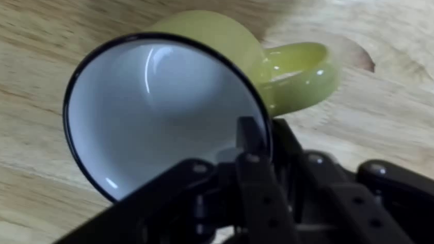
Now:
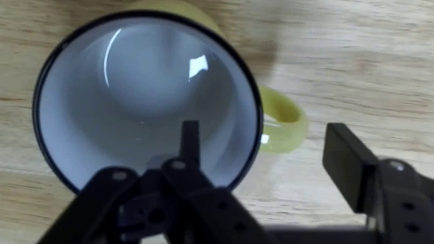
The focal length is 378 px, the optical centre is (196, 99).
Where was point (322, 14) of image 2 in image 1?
[404, 111]
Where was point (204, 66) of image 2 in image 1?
hidden
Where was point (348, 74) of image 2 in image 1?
[411, 164]
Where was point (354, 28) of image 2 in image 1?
[427, 128]
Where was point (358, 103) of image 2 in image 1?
hidden
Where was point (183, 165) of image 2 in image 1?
on the gripper
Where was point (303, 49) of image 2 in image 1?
[379, 137]
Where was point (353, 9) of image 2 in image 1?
[431, 112]
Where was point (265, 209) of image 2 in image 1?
out of view
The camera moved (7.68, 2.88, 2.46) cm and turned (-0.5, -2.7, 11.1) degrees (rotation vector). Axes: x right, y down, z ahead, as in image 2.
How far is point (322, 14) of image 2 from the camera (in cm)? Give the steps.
Match in image 1: (404, 111)
Lens distortion: small
Without the rotation = (404, 111) rotated by (0.5, 2.7, -11.1) degrees = (426, 65)
Parallax in x = 426 - 322 = 104 px
Pixels from centre = 426 - 196 = 230 px
Depth = (focal length * move right - pixels from centre * move ahead) / parallax = (378 * 7.68 - 230 * 2.46) / 104 = (2903.04 - 565.8) / 104 = 2337.24 / 104 = 22.5 cm
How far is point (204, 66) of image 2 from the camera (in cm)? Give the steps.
Match in image 1: hidden, so can't triangulate
Depth by eye: about 22.9 cm
